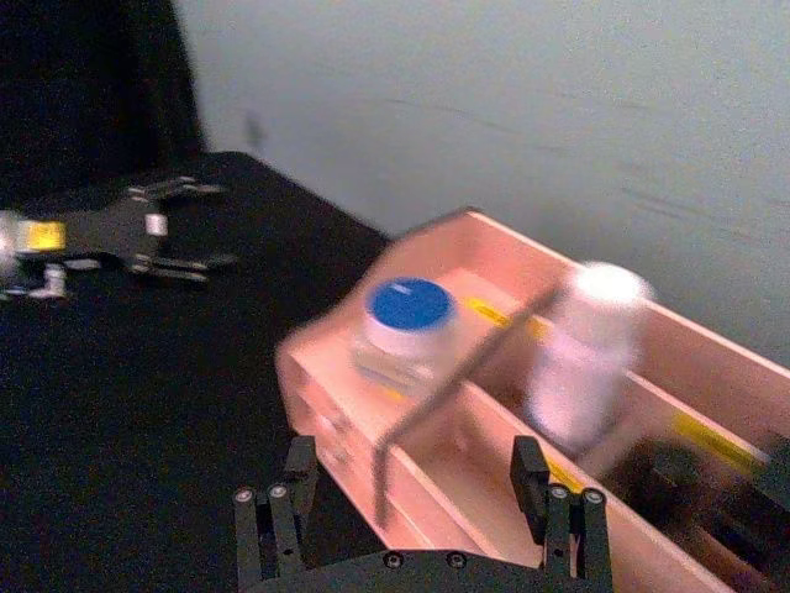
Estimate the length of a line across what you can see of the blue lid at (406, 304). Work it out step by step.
True span ≈ 5.1 cm
Edges: (367, 304), (452, 304)
Span in pixels = 452 − 367 = 85 px
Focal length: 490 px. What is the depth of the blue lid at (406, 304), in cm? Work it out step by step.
Distance = focal length × true span / span in pixels = 490 × 5.1 / 85 = 29.4 cm
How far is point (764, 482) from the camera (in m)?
0.189
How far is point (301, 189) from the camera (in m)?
0.740
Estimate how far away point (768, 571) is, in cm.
19.8
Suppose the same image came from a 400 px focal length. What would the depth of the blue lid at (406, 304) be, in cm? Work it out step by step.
Distance = focal length × true span / span in pixels = 400 × 5.1 / 85 = 24.0 cm
